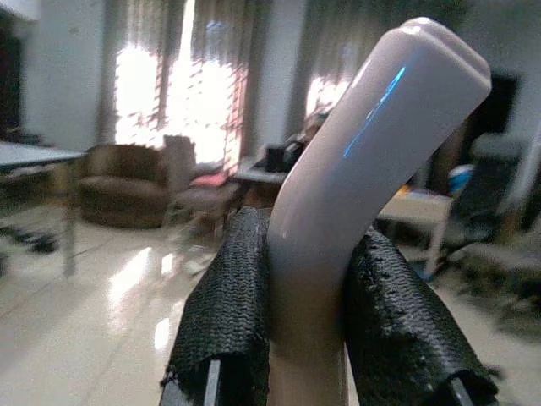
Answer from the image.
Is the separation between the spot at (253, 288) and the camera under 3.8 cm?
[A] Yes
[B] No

B

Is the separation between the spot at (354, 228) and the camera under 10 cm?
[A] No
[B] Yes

B

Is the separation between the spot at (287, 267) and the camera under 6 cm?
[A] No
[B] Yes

A

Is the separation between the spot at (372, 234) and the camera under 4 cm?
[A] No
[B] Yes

A

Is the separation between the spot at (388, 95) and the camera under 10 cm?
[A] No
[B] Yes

B

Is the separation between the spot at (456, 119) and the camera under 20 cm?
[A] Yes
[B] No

A

